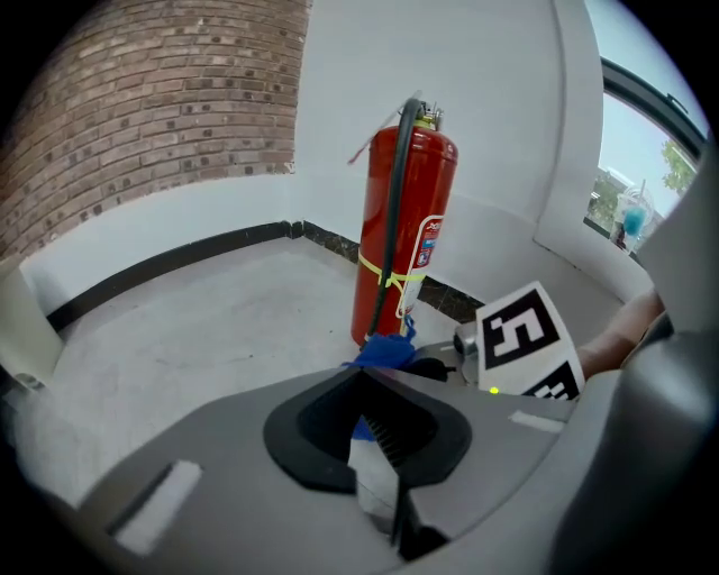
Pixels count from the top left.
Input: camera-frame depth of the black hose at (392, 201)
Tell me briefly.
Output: I'd estimate 0.172 metres.
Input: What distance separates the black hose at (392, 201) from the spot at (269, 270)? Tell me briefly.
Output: About 0.569 metres apart.
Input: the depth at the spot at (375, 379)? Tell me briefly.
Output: 0.088 metres or so.
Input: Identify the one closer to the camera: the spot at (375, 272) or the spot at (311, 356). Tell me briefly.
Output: Should be the spot at (375, 272).
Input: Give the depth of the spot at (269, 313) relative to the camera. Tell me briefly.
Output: About 0.427 metres from the camera.
